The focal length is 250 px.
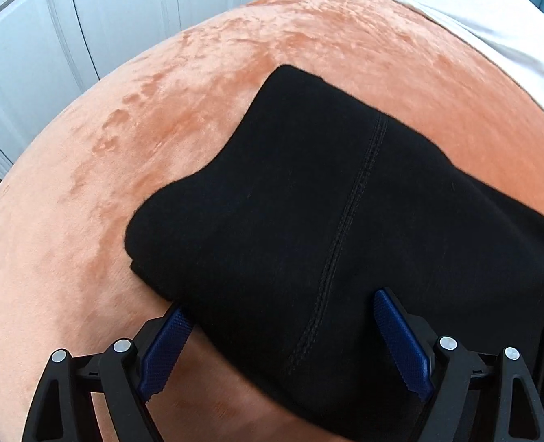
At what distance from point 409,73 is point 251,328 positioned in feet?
1.032

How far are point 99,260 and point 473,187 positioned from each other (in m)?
0.232

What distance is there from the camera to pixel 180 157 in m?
0.144

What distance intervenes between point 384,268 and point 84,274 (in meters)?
0.157

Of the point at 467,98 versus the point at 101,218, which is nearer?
the point at 101,218

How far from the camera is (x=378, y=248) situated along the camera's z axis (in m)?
0.115

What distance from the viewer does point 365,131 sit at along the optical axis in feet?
0.435

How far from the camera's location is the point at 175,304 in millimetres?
99

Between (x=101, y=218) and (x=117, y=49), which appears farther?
(x=117, y=49)

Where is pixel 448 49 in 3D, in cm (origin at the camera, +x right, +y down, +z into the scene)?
(36.5, -37.0, 34.0)

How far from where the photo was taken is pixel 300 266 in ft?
0.351

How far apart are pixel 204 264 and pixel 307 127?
91 millimetres

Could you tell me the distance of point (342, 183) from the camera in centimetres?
12.4

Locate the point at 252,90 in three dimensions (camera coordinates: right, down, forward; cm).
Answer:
(-1.6, -10.2, 17.8)

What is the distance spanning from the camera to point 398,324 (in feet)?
0.267

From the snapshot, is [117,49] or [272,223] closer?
[272,223]

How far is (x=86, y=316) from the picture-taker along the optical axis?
3.84 inches

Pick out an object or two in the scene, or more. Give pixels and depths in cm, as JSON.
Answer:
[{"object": "orange blanket", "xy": [81, 212], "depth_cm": 12.2}]
